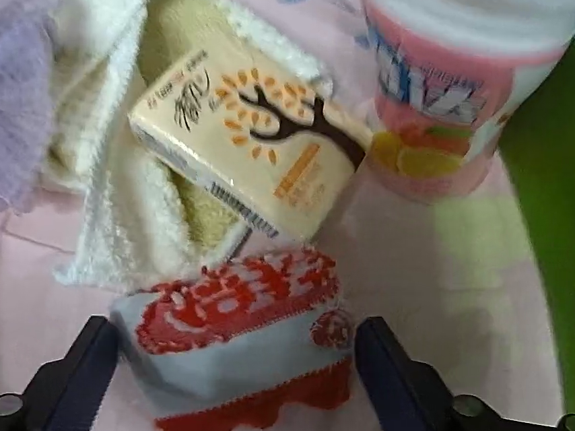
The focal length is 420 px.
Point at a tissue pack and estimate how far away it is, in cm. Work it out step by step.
Pixel: (253, 143)
Edge pixels: (165, 69), (339, 198)
Size in the image = sqrt((339 - 165)^2 + (198 - 69)^2) = 217 px
Real size: about 7.3 cm
Distance from the camera = focal length * real size / size in the image = 420 * 7.3 / 217 = 14.1 cm
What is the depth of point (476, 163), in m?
0.129
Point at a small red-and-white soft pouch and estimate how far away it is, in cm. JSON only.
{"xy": [239, 326], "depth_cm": 10.4}
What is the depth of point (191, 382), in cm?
10.2
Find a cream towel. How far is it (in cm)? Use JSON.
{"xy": [118, 184], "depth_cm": 13.2}
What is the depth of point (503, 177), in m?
0.144
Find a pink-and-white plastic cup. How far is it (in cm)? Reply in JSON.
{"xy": [468, 21], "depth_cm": 7.1}
